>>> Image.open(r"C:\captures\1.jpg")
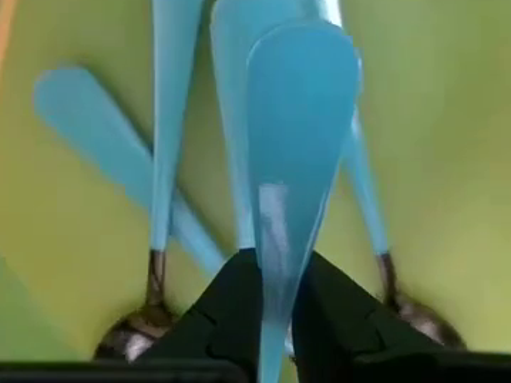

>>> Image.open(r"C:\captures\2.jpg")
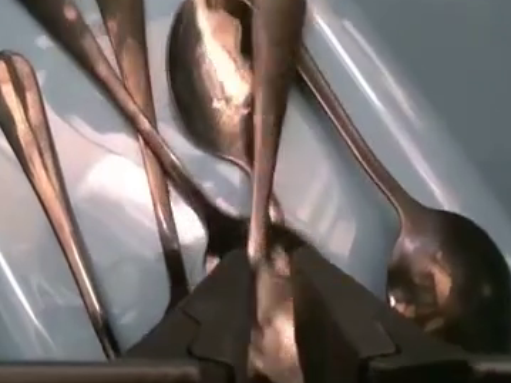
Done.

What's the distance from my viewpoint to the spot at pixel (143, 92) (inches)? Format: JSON {"estimate_in": 6.1}
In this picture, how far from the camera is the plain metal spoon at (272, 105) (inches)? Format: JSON {"estimate_in": 6.0}
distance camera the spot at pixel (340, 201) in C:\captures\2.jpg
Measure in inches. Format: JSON {"estimate_in": 6.2}
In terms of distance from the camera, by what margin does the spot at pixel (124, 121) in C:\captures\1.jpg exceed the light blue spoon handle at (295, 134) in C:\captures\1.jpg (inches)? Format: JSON {"estimate_in": 2.0}
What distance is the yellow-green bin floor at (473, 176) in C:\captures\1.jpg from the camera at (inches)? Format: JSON {"estimate_in": 5.3}
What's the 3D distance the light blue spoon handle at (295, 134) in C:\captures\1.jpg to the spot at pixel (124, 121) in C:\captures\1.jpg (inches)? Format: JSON {"estimate_in": 2.6}
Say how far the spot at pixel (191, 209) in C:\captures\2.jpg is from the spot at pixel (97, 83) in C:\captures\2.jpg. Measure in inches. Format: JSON {"estimate_in": 2.2}
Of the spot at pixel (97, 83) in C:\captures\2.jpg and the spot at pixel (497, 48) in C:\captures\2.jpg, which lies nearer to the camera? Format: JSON {"estimate": "spot at pixel (497, 48) in C:\\captures\\2.jpg"}
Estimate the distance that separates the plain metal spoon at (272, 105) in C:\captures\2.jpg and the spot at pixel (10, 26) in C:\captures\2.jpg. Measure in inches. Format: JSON {"estimate_in": 3.8}
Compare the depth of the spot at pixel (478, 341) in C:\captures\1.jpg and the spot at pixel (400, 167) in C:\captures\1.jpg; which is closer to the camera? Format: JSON {"estimate": "spot at pixel (400, 167) in C:\\captures\\1.jpg"}
